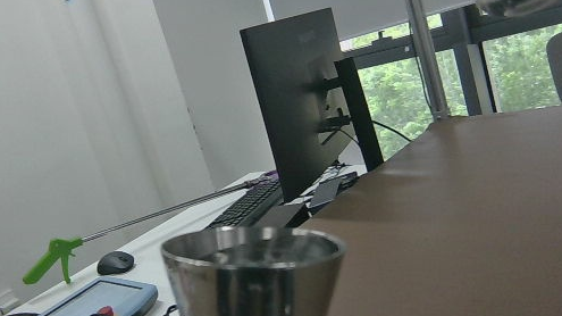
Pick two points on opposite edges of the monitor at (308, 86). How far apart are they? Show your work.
Physical size ≈ 31.5 cm
Endpoints: (290, 17), (329, 165)
Size in pixels = √((329 - 290)² + (165 - 17)²) = 153 px
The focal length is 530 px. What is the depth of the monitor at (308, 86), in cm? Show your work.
Distance = focal length · physical size / size in pixels = 530 · 31.5 / 153 = 109.1 cm
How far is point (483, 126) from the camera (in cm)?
115.6
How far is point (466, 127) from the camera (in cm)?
118.5
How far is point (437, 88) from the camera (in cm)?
128.6
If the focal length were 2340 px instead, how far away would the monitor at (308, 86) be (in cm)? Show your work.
Distance = focal length · physical size / size in pixels = 2340 · 31.5 / 153 = 481.8 cm
